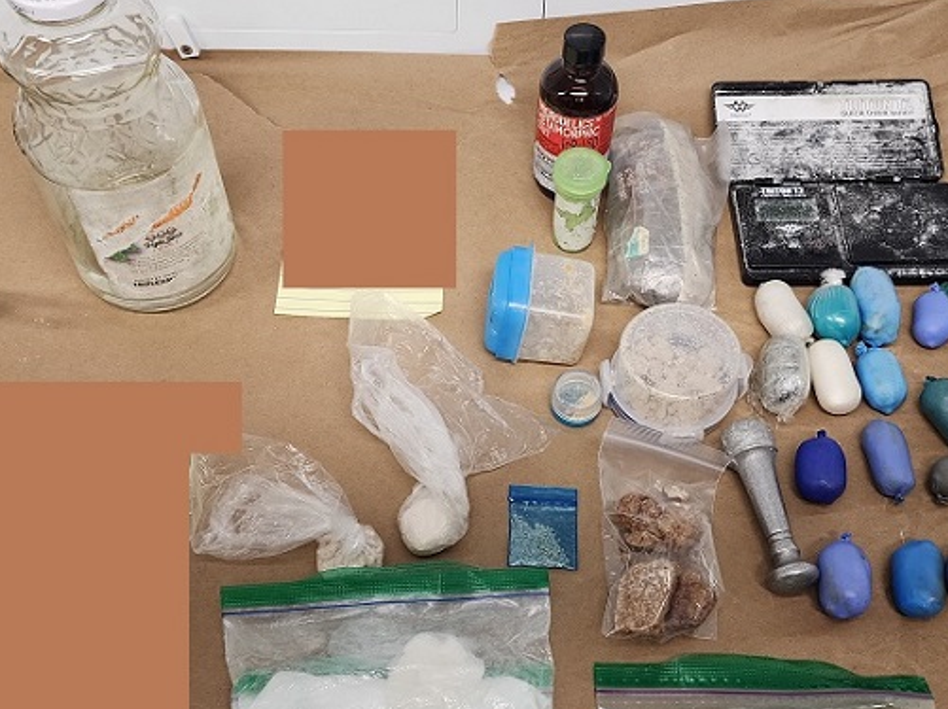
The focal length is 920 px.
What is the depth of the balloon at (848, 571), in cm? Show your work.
Edge pixels: (843, 534), (845, 620)
Real size: about 4.4 cm
Size in the image = sqrt((845 - 843)^2 + (620 - 534)^2) = 86 px
Distance = focal length * real size / size in the image = 920 * 4.4 / 86 = 47.1 cm
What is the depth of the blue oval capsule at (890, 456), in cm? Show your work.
Edge pixels: (876, 419), (901, 502)
Real size: about 4.7 cm
Size in the image = sqrt((901 - 876)^2 + (502 - 419)^2) = 87 px
Distance = focal length * real size / size in the image = 920 * 4.7 / 87 = 49.7 cm
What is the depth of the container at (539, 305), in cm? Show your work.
Edge pixels: (531, 245), (531, 361)
Real size: about 7.1 cm
Size in the image = 361 - 245 = 116 px
Distance = focal length * real size / size in the image = 920 * 7.1 / 116 = 56.3 cm
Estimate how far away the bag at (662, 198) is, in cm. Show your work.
Edge pixels: (660, 116), (645, 307)
Real size: about 12.7 cm
Size in the image = sqrt((660 - 645)^2 + (307 - 116)^2) = 192 px
Distance = focal length * real size / size in the image = 920 * 12.7 / 192 = 60.9 cm
